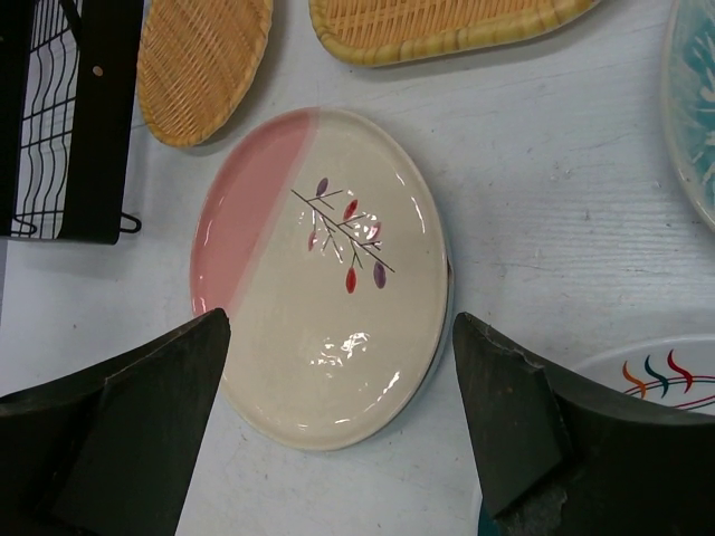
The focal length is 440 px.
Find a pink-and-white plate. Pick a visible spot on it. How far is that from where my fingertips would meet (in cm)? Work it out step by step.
Where the fingertips would meet: pixel (339, 323), depth ≈ 14.9 cm
Pink-and-white plate: pixel (324, 268), depth ≈ 26.7 cm
Ahead = object depth − fingertip depth = 26.7 − 14.9 = 11.8 cm
Right of the fingertips ≈ -1.4 cm
Down from the fingertips ≈ -2.0 cm
Total distance = √(ahead² + right² + down²) = √(11.8² + (-1.4)² + (-2.0)²) = 12.0 cm
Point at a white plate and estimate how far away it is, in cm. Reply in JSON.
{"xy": [659, 385], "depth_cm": 17.1}
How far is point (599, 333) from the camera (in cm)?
19.7
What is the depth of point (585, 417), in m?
0.065
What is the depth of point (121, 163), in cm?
41.0
